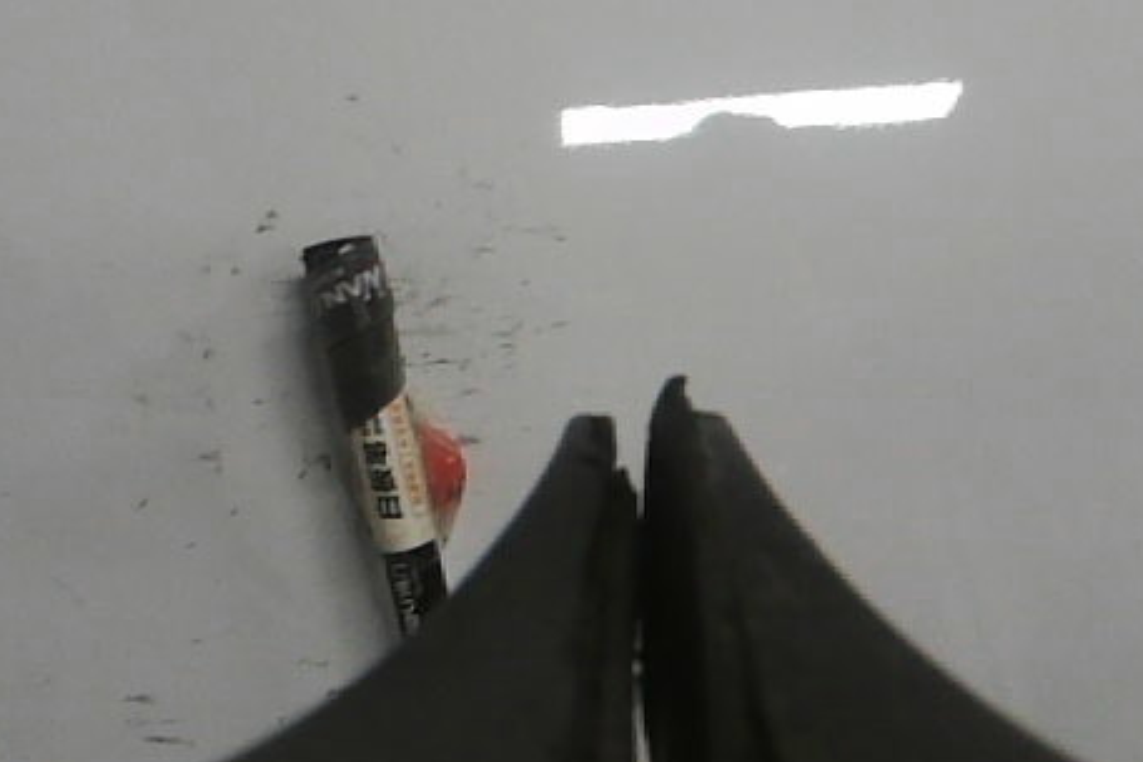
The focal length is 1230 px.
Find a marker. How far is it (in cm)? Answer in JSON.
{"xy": [347, 289], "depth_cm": 31.2}
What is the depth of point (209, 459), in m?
0.336
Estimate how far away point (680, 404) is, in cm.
11.6
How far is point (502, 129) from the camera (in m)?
0.345
